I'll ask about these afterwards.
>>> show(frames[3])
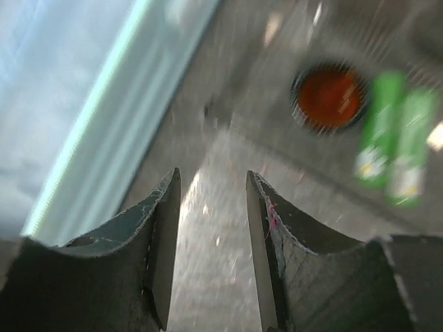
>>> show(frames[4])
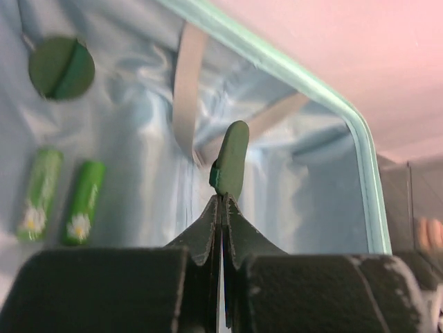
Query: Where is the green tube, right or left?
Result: left
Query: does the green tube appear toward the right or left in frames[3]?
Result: right
